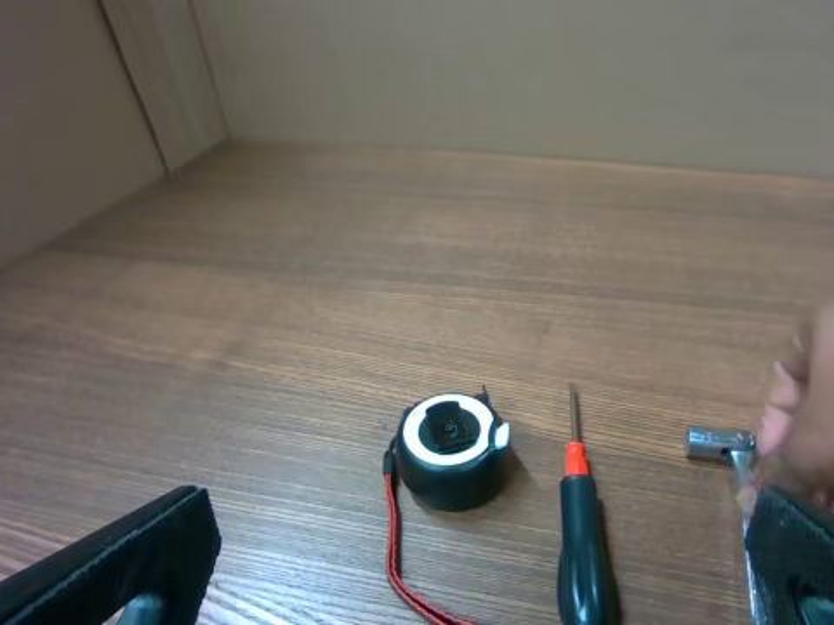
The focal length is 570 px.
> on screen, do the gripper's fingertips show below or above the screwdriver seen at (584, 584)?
Above.
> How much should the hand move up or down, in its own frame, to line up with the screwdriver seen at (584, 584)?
Down by 12.4 centimeters.
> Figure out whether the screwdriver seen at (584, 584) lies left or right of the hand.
Right.
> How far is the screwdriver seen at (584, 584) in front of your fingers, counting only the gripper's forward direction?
8.4 centimeters.
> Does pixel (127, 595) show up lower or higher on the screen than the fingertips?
Lower.
